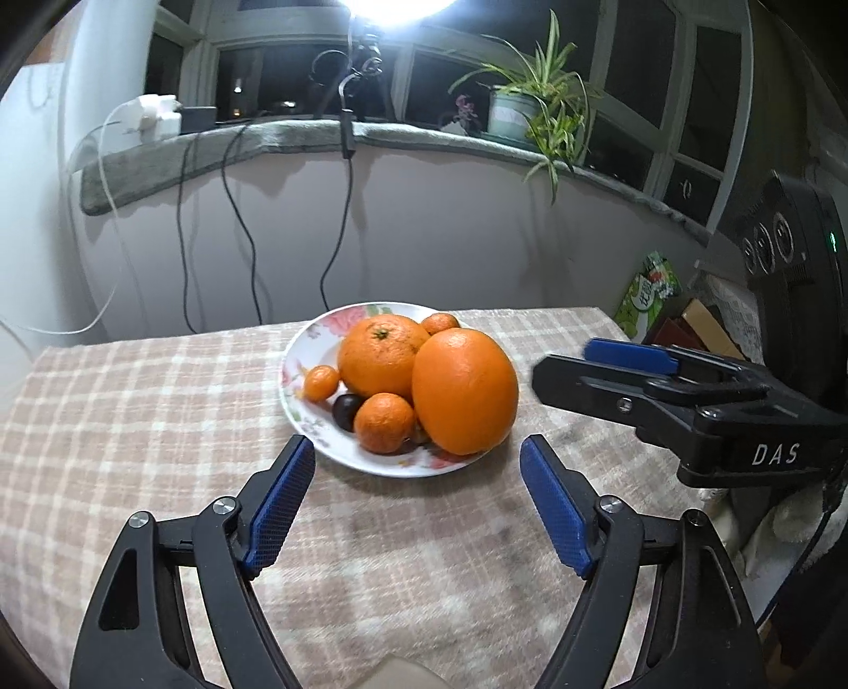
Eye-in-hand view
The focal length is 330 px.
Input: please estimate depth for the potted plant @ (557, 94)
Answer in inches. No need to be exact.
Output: Approximately 15 in.
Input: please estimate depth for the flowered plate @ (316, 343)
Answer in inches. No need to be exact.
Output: Approximately 10 in.
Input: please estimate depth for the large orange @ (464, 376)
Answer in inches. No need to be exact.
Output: Approximately 7 in.
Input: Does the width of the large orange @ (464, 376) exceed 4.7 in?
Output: No.
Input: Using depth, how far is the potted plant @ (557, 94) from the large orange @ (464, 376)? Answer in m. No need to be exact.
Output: Approximately 0.52 m.
